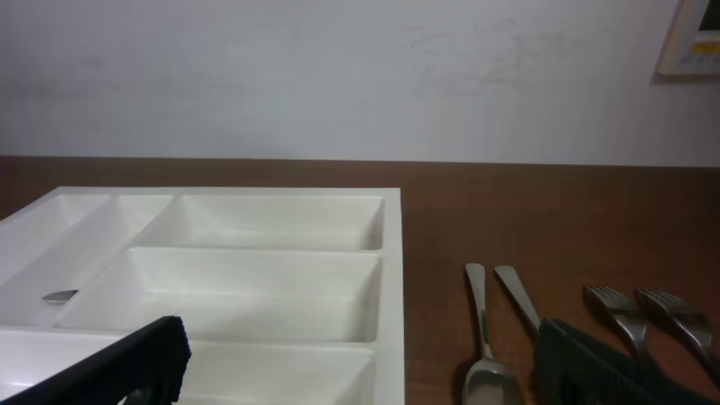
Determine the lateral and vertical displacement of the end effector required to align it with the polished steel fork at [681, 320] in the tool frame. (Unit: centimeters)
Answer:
right: 26.1 cm; down: 13.8 cm
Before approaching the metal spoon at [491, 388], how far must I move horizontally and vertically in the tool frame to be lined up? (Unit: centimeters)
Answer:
right: 9.5 cm; down: 15.8 cm
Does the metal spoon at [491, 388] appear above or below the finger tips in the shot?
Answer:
below
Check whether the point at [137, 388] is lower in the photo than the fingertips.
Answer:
yes
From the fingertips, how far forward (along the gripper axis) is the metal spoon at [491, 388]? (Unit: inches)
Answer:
4.3 in
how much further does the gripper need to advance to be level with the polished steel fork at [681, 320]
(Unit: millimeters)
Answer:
156 mm
